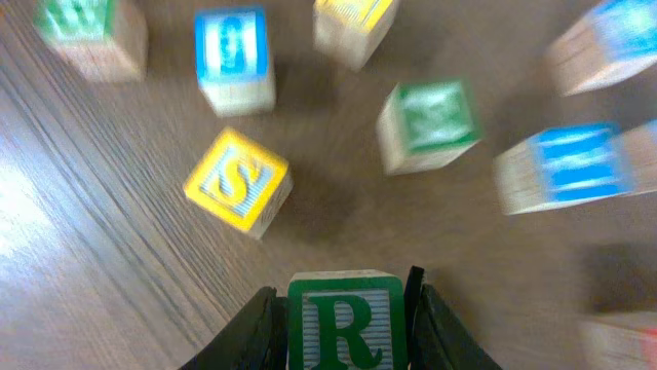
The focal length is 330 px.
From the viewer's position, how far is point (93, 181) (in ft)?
0.528

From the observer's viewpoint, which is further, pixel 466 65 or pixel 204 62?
pixel 466 65

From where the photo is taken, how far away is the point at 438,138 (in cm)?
14.0

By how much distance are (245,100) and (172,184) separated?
0.178 ft

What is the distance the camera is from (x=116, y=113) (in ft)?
0.556

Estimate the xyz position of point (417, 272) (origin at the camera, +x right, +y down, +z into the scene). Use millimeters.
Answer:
(25, 24, 91)

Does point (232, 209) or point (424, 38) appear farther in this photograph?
point (424, 38)

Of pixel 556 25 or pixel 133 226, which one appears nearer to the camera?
pixel 133 226

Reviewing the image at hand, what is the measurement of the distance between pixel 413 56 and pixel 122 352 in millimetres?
202

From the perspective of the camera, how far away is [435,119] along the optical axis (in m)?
0.141

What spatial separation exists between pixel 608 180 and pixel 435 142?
72mm

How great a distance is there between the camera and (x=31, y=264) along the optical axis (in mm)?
151

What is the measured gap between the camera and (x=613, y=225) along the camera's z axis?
0.537 ft

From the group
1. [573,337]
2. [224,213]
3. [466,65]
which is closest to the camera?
[224,213]

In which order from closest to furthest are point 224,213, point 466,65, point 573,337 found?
point 224,213 < point 573,337 < point 466,65

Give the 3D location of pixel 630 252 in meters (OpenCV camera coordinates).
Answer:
(0.149, 0.033, 0.161)

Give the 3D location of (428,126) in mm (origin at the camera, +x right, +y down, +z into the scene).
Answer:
(44, -24, 141)

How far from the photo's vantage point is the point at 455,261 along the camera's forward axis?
15.7cm

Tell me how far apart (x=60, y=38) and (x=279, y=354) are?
6.41 inches

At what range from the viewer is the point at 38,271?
150 mm

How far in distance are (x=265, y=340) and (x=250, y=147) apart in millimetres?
81

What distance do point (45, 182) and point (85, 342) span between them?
78 millimetres

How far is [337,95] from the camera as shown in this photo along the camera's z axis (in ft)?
0.576
